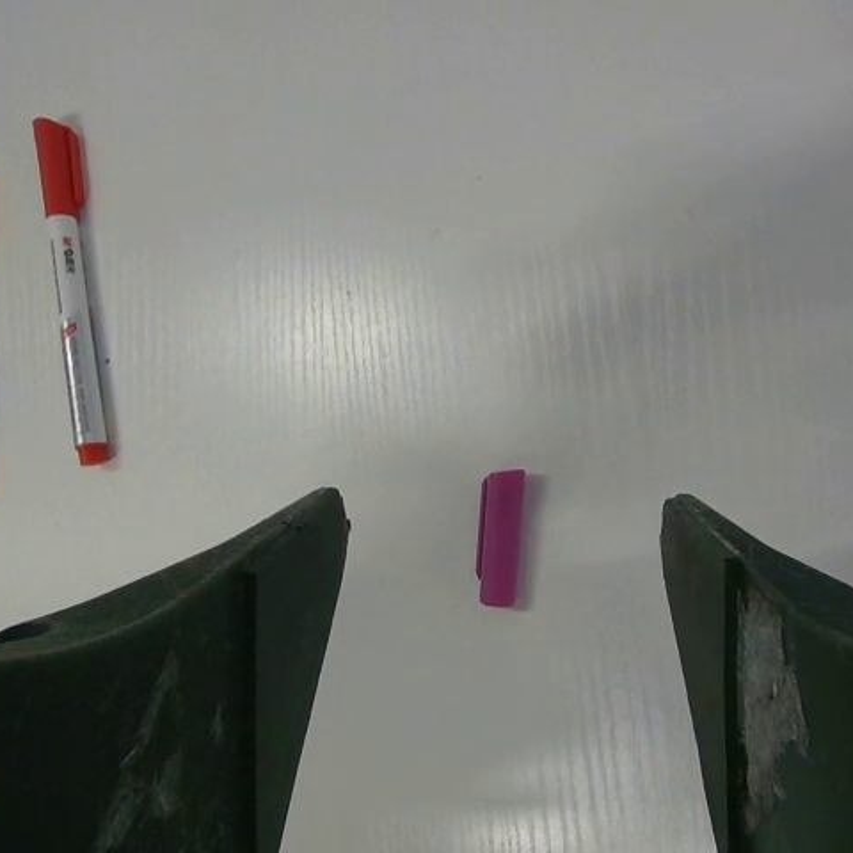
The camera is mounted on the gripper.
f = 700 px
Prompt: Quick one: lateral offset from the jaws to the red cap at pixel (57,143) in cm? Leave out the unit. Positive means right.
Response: -18.7

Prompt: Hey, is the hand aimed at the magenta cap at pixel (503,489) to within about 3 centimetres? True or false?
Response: False

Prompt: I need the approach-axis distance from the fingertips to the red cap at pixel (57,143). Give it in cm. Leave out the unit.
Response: 18.0

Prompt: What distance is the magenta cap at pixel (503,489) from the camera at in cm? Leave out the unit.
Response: 21.4

